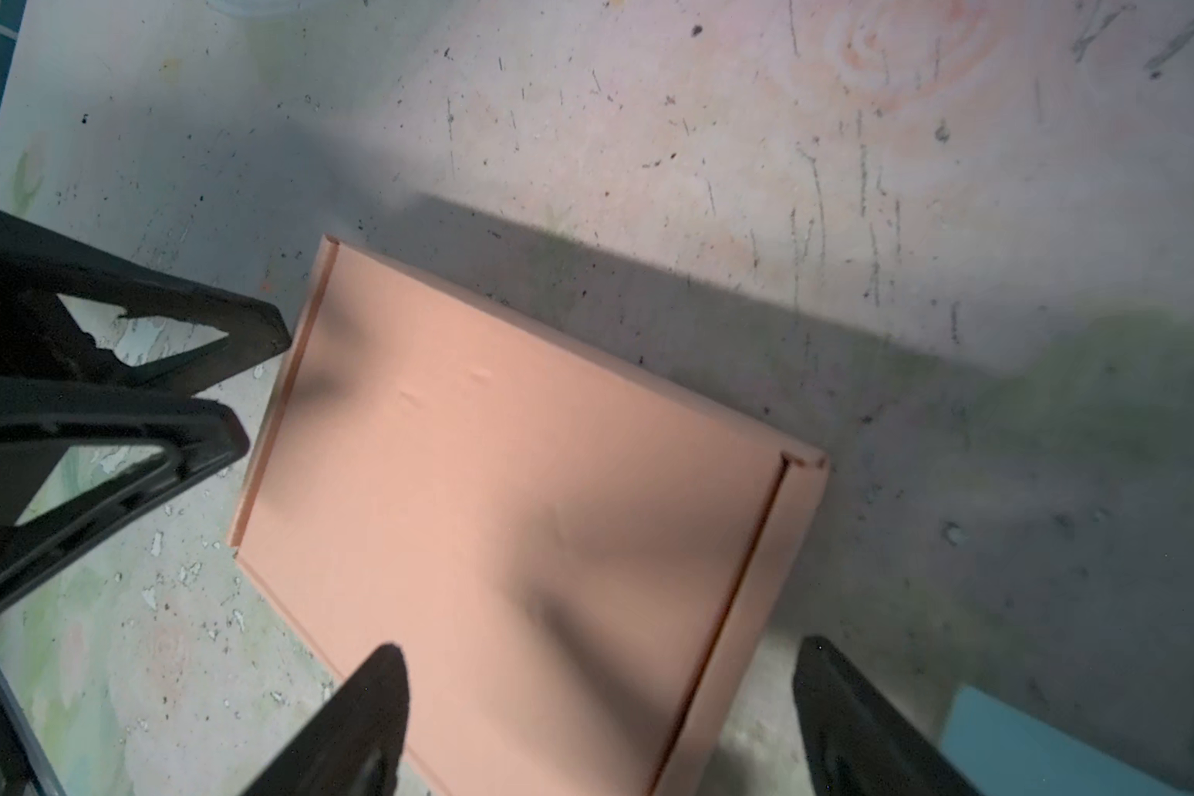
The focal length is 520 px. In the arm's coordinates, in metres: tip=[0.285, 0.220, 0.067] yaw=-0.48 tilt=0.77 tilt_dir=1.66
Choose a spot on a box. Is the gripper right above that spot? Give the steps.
Box: at (506, 507)
Going straight down, the gripper lands at: (617, 647)
Error right in the picture ≈ -0.027 m
Error up in the picture ≈ 0.026 m
Picture right, in the arm's axes = (cos(yaw), sin(yaw)) = (cos(-0.48), sin(-0.48)) = (0.887, -0.462)
Picture up, in the arm's axes = (-sin(yaw), cos(yaw)) = (0.462, 0.887)
Move = error right · picture right + error up · picture up = -0.027 · (0.887, -0.462) + 0.026 · (0.462, 0.887) = (-0.012, 0.036) m
New position = tip + move = (0.285, 0.220) + (-0.012, 0.036) = (0.273, 0.256) m
Distance to move = √((-0.012)² + 0.036²) = 0.038 m
Lined up (within 0.02 m)? 0.038 ≥ 0.02, so no
